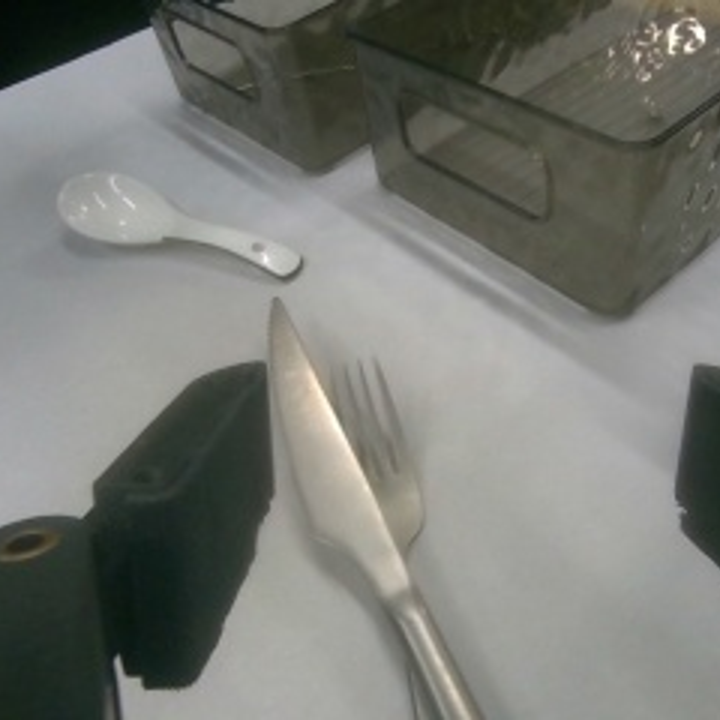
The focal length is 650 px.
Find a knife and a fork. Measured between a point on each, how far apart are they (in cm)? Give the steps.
Knife: pixel (349, 523), depth ≈ 19.0 cm
Fork: pixel (361, 397), depth ≈ 24.2 cm
Offset in the image plane ≈ 3.4 cm
Depth offset = 24.2 - 19.0 = 5.2 cm
Total distance = √(offset in the image plane² + depth offset²) = √(3.4² + 5.2²) = 6.2 cm
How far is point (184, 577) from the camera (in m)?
0.068
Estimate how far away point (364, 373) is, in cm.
25.0
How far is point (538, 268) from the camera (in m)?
0.264
